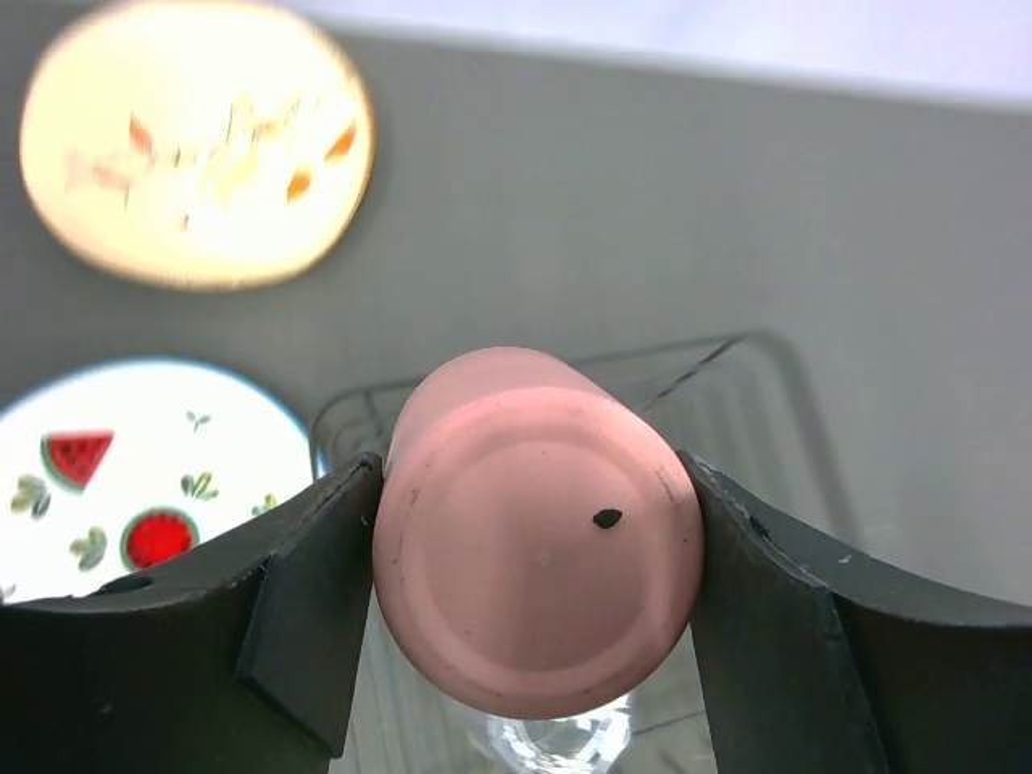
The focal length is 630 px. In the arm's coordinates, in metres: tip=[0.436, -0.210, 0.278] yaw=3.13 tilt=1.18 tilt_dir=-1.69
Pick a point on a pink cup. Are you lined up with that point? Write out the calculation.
Pink cup: pixel (539, 539)
Spot straight below the gripper: (528, 469)
Gap right in the picture ≈ -0.006 m
Gap up in the picture ≈ -0.018 m
Picture right, in the arm's axes = (cos(yaw), sin(yaw)) = (cos(3.13), sin(3.13)) = (-1.000, 0.012)
Picture up, in the arm's axes = (-sin(yaw), cos(yaw)) = (-0.012, -1.000)
Move = gap right × picture right + gap up × picture up = -0.006 × (-1.000, 0.012) + (-0.018) × (-0.012, -1.000) = (0.006, 0.018) m
New position = tip + move = (0.436, -0.210) + (0.006, 0.018) = (0.442, -0.192) m
Distance to move = √(0.006² + 0.018²) = 0.019 m
Lined up (within 0.02 m)? 0.019 < 0.02, so yes
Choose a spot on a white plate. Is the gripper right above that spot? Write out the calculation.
White plate: pixel (134, 460)
Spot straight below the gripper: (528, 469)
Gap right in the picture ≈ -0.171 m
Gap up in the picture ≈ 0.039 m
Picture right, in the arm's axes = (cos(yaw), sin(yaw)) = (cos(3.13), sin(3.13)) = (-1.000, 0.012)
Picture up, in the arm's axes = (-sin(yaw), cos(yaw)) = (-0.012, -1.000)
Move = gap right × picture right + gap up × picture up = -0.171 × (-1.000, 0.012) + 0.039 × (-0.012, -1.000) = (0.171, -0.041) m
New position = tip + move = (0.436, -0.210) + (0.171, -0.041) = (0.607, -0.251) m
Distance to move = √(0.171² + (-0.041)²) = 0.176 m
Lined up (within 0.02 m)? 0.176 ≥ 0.02, so no
